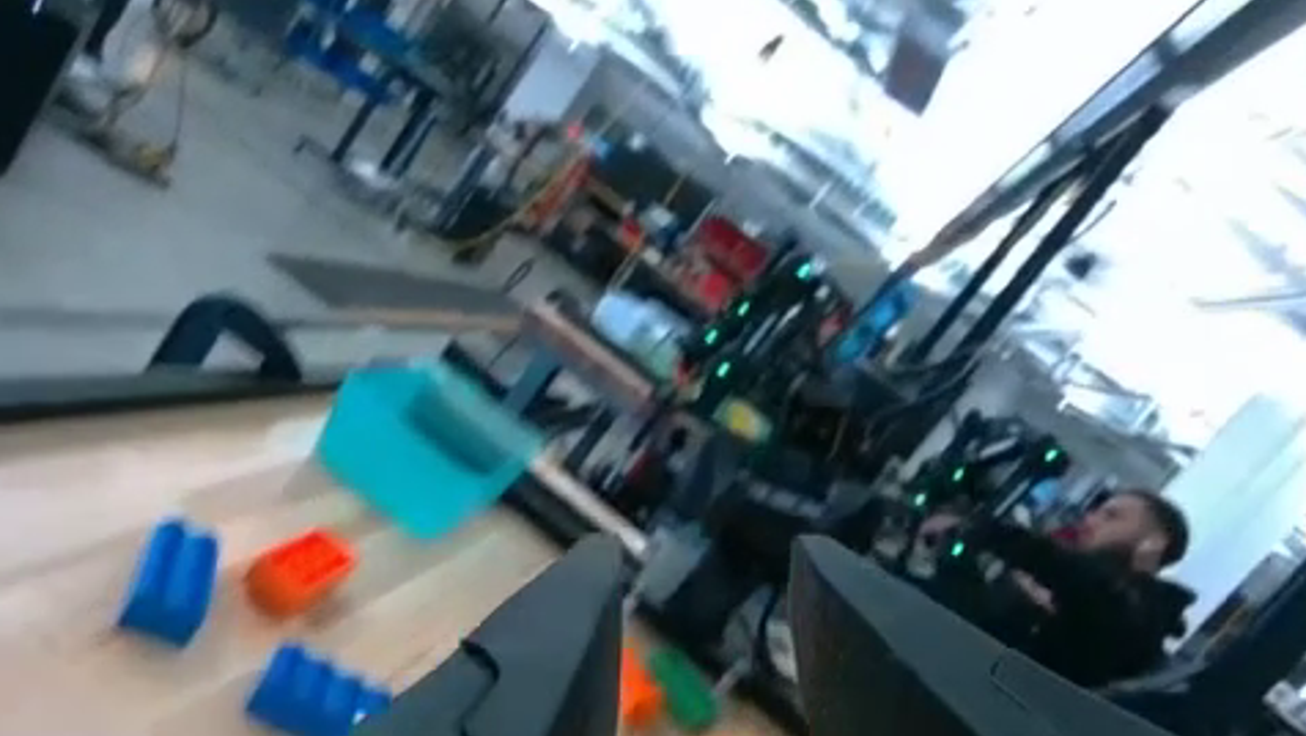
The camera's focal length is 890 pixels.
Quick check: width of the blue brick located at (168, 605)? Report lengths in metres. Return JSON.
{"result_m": 0.033}
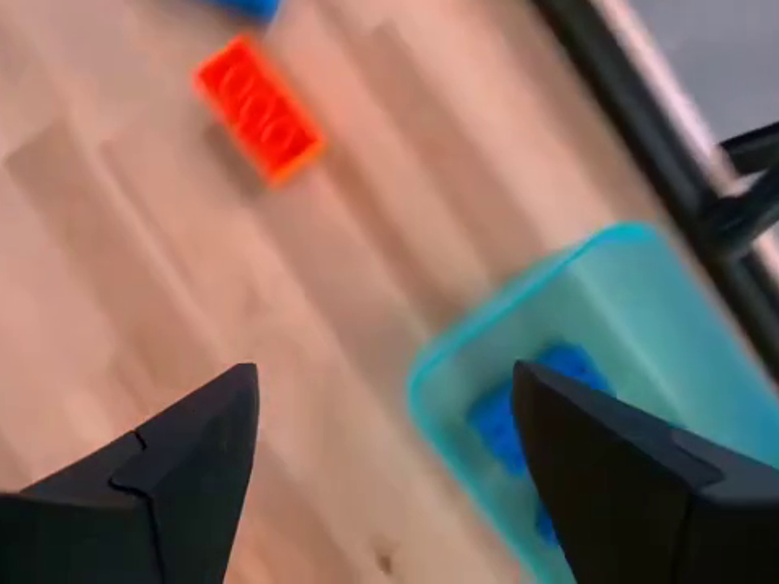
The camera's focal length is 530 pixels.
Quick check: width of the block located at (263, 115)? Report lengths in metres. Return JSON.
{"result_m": 0.035}
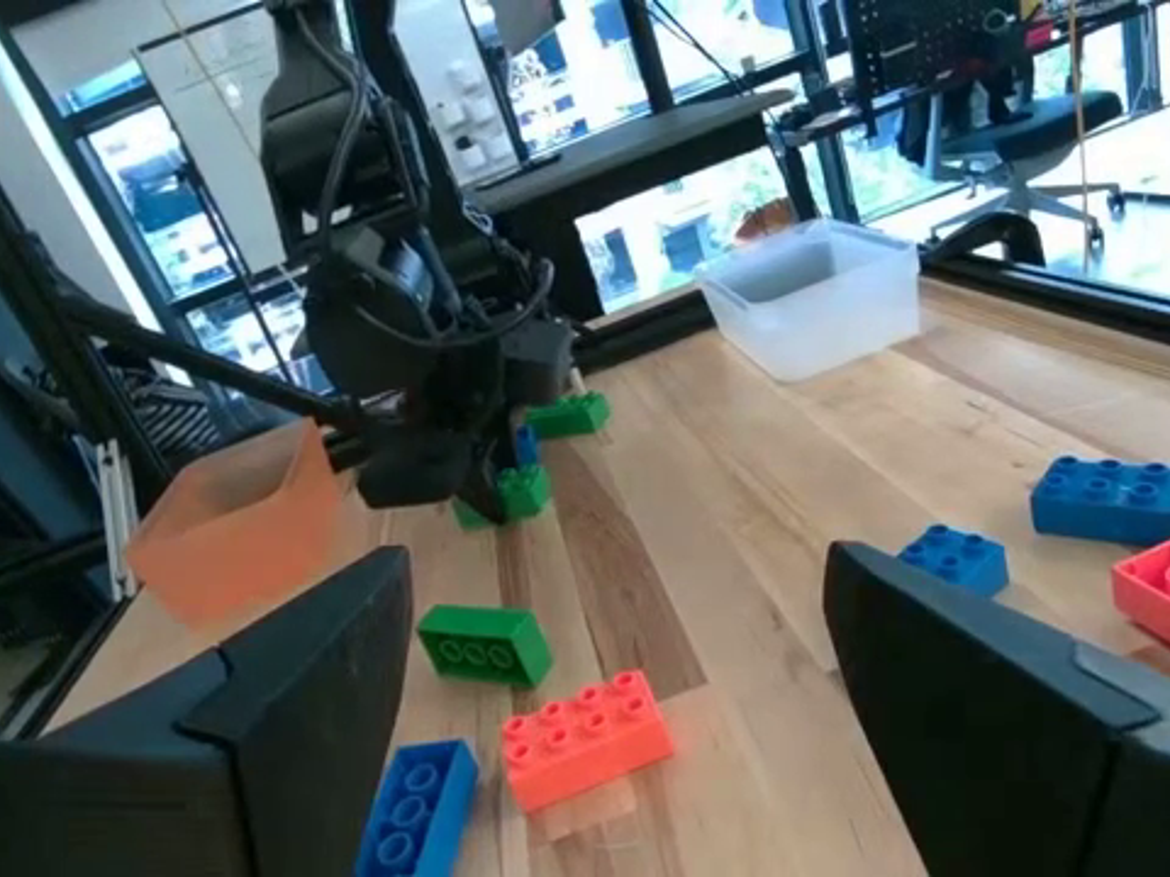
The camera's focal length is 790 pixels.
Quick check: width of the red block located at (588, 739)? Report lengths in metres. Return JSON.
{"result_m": 0.033}
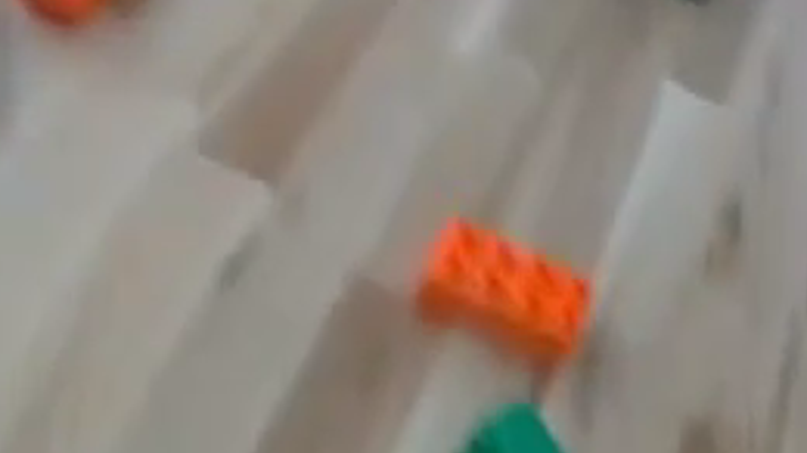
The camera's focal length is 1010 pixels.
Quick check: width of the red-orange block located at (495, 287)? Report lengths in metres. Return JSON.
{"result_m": 0.035}
